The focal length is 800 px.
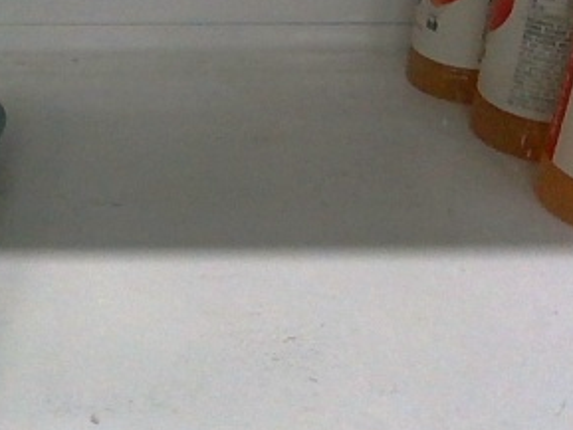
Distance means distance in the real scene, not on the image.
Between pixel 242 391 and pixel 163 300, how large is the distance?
54mm

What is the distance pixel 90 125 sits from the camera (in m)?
0.424

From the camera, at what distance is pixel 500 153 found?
16.73 inches

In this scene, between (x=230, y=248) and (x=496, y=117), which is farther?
(x=496, y=117)

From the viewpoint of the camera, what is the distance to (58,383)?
0.898 ft

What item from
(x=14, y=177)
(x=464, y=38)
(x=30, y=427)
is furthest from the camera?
(x=464, y=38)

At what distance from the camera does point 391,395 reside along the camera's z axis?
0.283m

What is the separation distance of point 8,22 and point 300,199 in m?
0.237

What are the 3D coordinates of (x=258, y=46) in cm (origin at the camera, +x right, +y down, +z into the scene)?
(-1.8, -11.0, 51.2)

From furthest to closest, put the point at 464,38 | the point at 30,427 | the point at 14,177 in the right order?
the point at 464,38, the point at 14,177, the point at 30,427

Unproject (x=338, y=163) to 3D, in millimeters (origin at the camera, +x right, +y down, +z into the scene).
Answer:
(26, -27, 410)

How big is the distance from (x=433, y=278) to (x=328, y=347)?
6.3 centimetres

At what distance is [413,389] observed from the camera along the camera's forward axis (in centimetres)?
28.6

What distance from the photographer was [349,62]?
506 millimetres

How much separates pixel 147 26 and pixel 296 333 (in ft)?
0.880

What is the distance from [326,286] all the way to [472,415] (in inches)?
3.01

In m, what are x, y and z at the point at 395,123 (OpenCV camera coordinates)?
(0.060, -0.051, 0.446)

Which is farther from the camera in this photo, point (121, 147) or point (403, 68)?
point (403, 68)

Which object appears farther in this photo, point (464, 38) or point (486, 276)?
point (464, 38)

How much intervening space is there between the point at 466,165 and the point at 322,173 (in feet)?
0.244

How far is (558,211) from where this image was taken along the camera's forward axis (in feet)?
1.247

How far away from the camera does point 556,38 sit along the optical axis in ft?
1.244

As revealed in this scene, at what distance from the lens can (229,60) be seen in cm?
49.7
